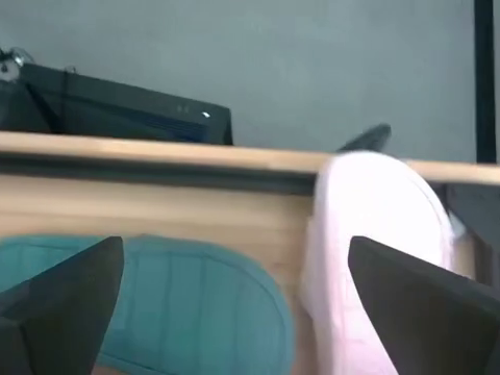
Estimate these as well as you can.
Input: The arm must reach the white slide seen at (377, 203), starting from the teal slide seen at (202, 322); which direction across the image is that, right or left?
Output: Right
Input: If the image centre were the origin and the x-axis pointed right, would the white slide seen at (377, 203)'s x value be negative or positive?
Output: Positive
